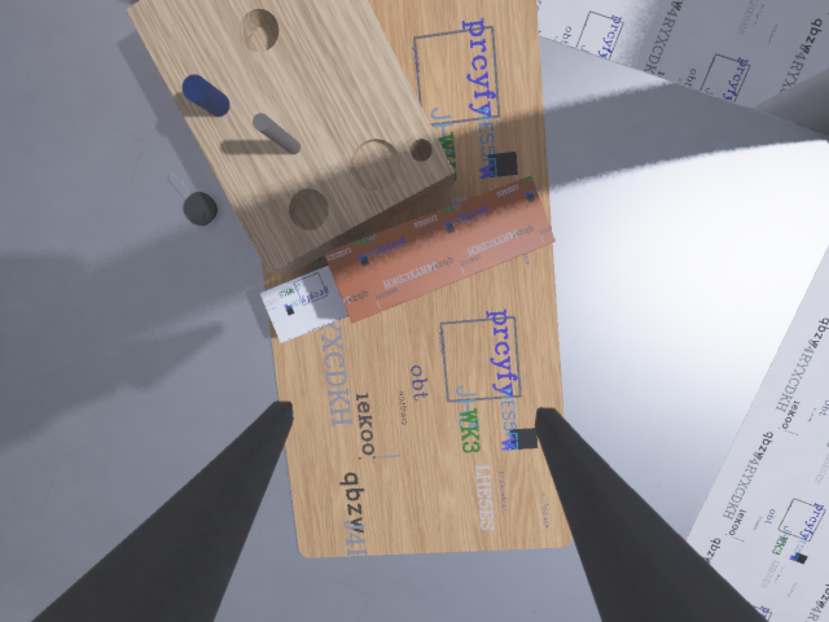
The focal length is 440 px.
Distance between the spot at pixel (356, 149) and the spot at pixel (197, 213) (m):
0.156
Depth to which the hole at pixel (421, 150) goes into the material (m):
0.016
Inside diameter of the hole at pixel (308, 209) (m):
0.029
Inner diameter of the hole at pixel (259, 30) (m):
0.028
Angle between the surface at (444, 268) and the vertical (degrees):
76
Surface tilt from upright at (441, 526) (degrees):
90
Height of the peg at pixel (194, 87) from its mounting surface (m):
0.029
